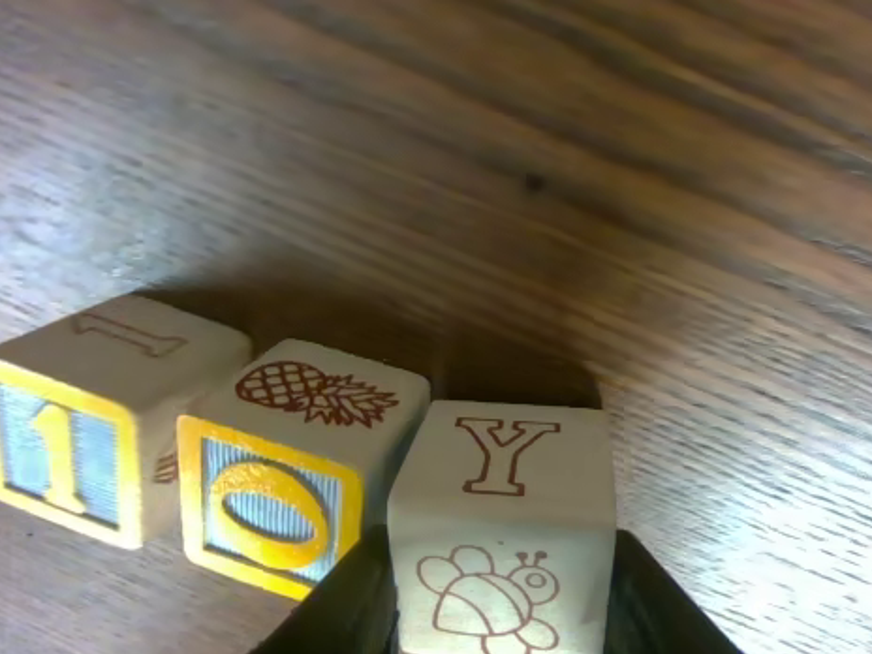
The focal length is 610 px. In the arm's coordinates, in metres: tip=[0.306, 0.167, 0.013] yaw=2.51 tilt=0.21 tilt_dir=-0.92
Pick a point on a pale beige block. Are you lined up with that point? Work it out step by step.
Pale beige block: pixel (504, 527)
Where the gripper would land: (496, 559)
Gap right in the image ≈ 0.003 m
Gap up in the image ≈ 0.015 m
Image right, in the arm's axes = (cos(yaw), sin(yaw)) = (cos(2.51), sin(2.51)) = (-0.807, 0.590)
Image up, in the arm's axes = (-sin(yaw), cos(yaw)) = (-0.590, -0.807)
Move = gap right × image right + gap up × image up = 0.003 × (-0.807, 0.590) + 0.015 × (-0.590, -0.807) = (-0.011, -0.010) m
Goal = tip + move = (0.306, 0.167) + (-0.011, -0.010) = (0.295, 0.157) m
Distance to move = √((-0.011)² + (-0.010)²) = 0.015 m
Lined up (within 0.02 m)? 0.015 < 0.02, so yes
